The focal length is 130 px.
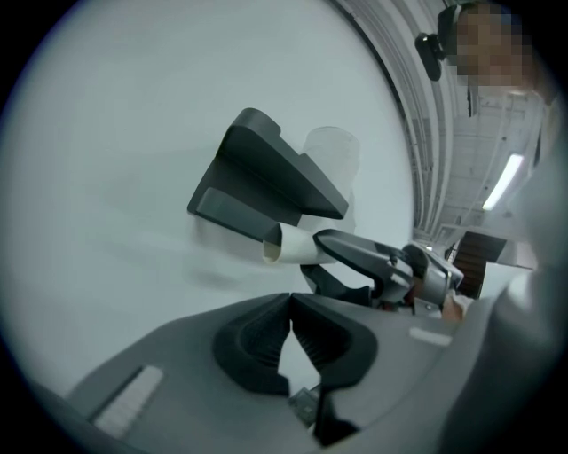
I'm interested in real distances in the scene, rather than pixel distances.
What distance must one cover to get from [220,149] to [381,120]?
0.775 meters

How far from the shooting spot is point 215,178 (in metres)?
0.147

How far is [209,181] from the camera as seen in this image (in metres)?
0.144

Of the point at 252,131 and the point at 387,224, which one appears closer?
the point at 252,131

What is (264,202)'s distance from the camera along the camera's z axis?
7.57 inches

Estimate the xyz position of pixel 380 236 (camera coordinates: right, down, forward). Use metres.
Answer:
(0.464, 0.048, 0.575)

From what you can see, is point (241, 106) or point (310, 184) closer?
point (310, 184)

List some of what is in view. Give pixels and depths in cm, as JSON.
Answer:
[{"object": "tube", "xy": [288, 246], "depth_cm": 12.0}, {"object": "holder", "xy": [267, 173], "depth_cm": 15.2}]

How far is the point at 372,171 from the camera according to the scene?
0.416 meters

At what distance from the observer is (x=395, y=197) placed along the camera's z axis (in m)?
0.694

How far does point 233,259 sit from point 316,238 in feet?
0.394

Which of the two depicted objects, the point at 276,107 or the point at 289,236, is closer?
the point at 289,236

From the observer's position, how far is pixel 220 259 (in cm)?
17.0

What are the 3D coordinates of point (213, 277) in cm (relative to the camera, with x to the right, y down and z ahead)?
(-10.0, 7.2, 16.7)

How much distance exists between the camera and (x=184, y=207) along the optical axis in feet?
0.440

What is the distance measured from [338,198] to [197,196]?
0.548 feet

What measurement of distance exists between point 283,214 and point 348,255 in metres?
0.125

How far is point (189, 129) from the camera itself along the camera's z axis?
119 millimetres
